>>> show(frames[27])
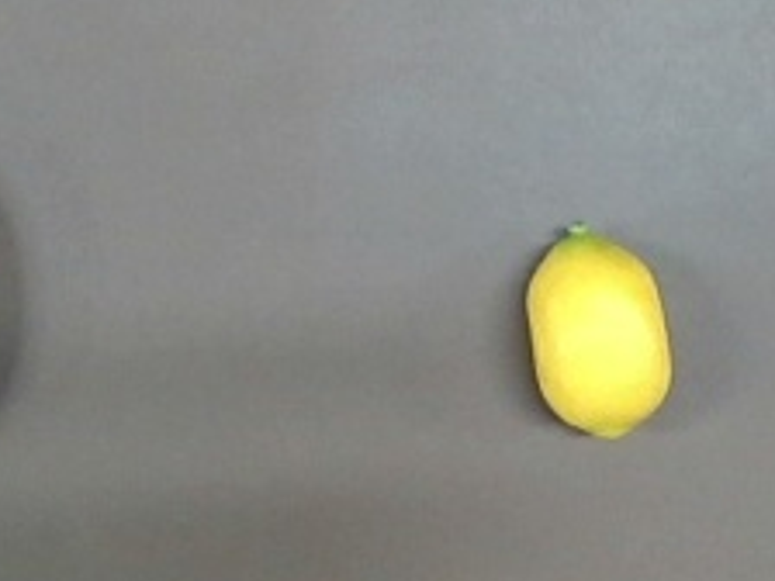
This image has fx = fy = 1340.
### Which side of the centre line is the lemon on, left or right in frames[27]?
right

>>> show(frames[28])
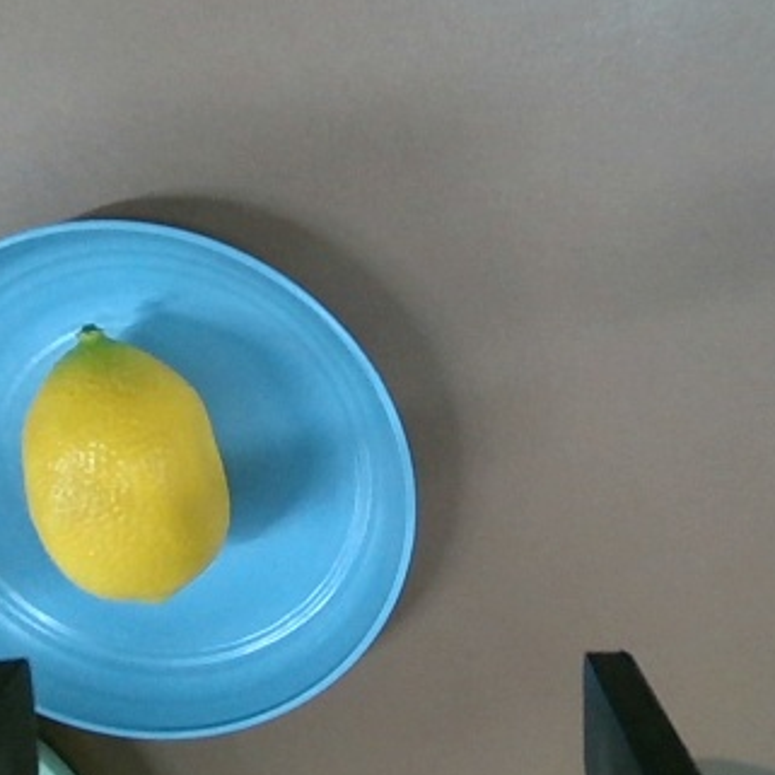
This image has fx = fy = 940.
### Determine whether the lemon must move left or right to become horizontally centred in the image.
right

